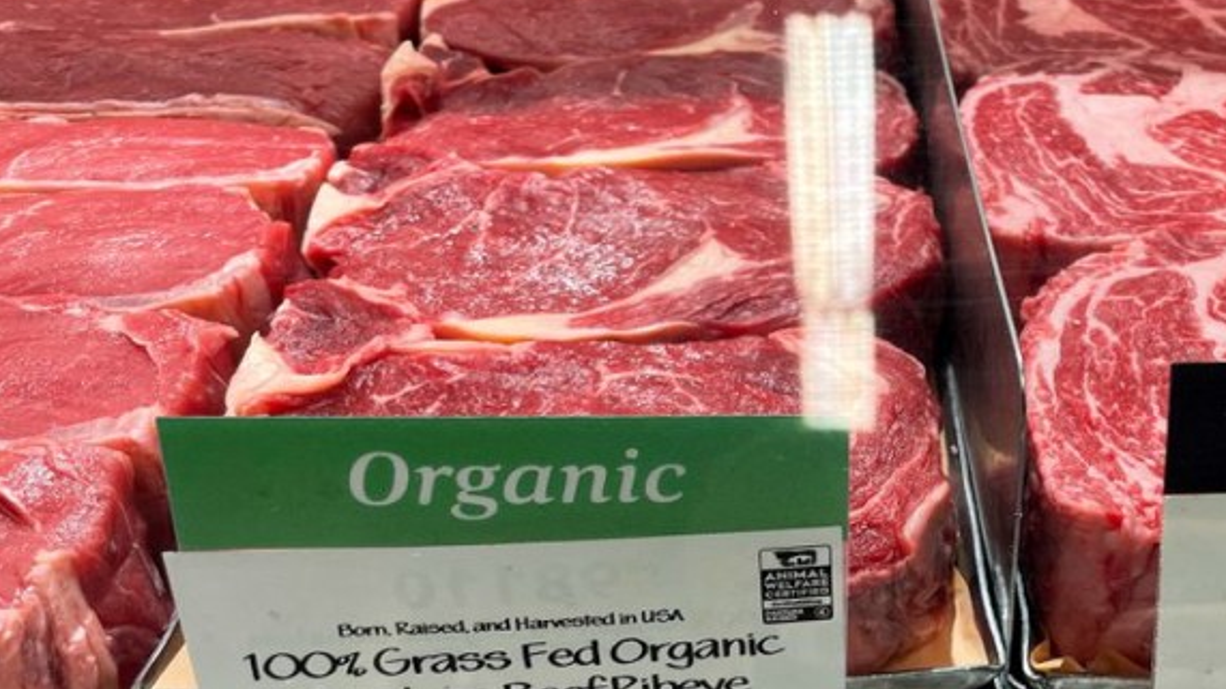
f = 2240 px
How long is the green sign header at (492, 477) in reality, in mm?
115mm
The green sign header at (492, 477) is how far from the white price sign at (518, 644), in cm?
3.8cm
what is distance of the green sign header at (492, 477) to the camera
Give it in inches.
15.1in
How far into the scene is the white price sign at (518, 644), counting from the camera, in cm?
40.4cm
